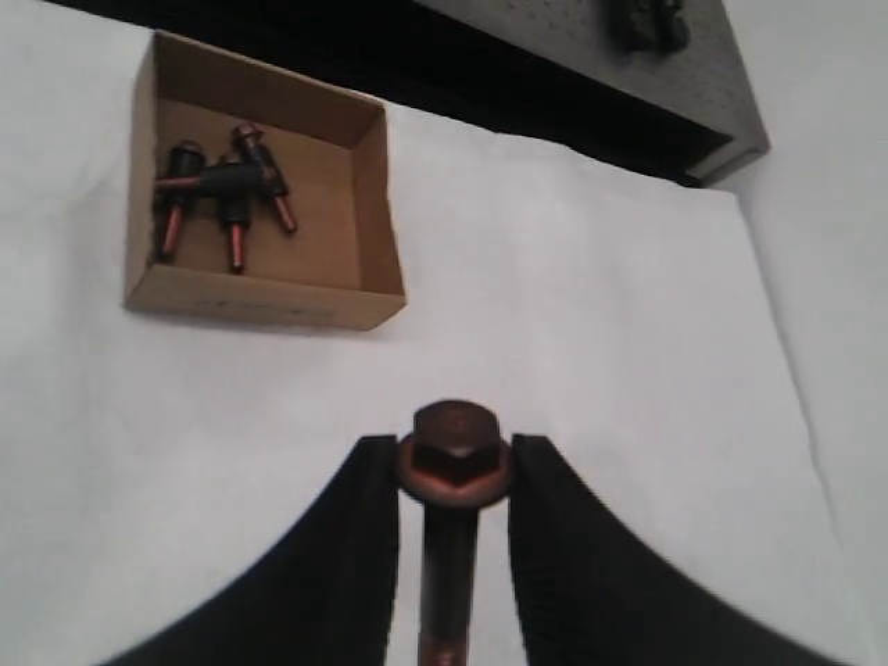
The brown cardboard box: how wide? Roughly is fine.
0.15 meters
